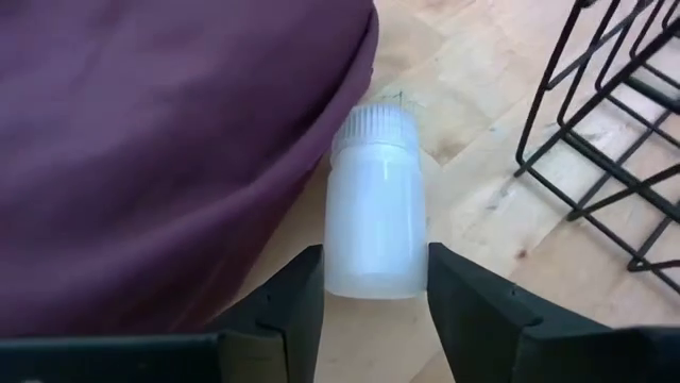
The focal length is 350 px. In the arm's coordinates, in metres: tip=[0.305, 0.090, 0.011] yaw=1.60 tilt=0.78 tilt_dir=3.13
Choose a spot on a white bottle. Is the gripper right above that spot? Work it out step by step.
White bottle: at (371, 213)
Where the gripper would land: (374, 254)
Offset right in the picture ~ -0.003 m
Offset up in the picture ~ 0.010 m
Picture right, in the arm's axes = (cos(yaw), sin(yaw)) = (cos(1.60), sin(1.60)) = (-0.029, 1.000)
Picture up, in the arm's axes = (-sin(yaw), cos(yaw)) = (-1.000, -0.029)
Move = offset right * picture right + offset up * picture up = -0.003 * (-0.029, 1.000) + 0.010 * (-1.000, -0.029) = (-0.010, -0.003) m
Goal = tip + move = (0.305, 0.090) + (-0.010, -0.003) = (0.295, 0.087) m
Distance to move = sqrt((-0.010)**2 + (-0.003)**2) = 0.010 m
Lined up (within 0.02 m)? 0.010 < 0.02, so yes
